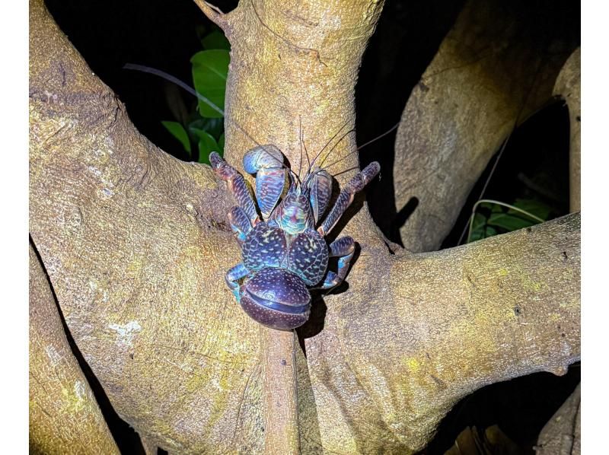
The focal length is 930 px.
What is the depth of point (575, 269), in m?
1.27
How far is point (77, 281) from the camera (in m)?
1.23
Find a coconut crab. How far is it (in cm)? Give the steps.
Pixel: (285, 236)
Edges: (282, 154), (282, 329)
Size in pixels = 329 - 154 = 175 px
Physical size ~ 25.0 cm
Distance from the camera = focal length * physical size / size in pixels = 930 * 25.0 / 175 = 132.9 cm
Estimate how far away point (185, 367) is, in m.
1.31
